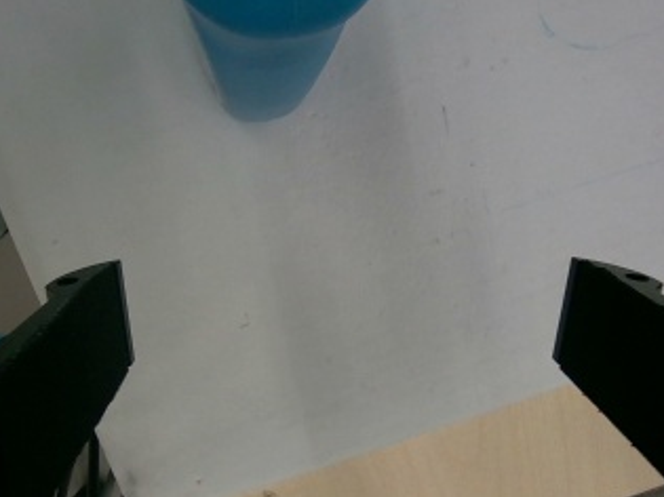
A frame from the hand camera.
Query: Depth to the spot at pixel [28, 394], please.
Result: Around 62 mm.
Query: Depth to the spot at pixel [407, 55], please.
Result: Around 246 mm.
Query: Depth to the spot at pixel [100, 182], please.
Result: Around 226 mm.
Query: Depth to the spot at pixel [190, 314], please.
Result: Around 247 mm.
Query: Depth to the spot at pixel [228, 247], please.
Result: Around 245 mm.
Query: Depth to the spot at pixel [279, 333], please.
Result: Around 260 mm.
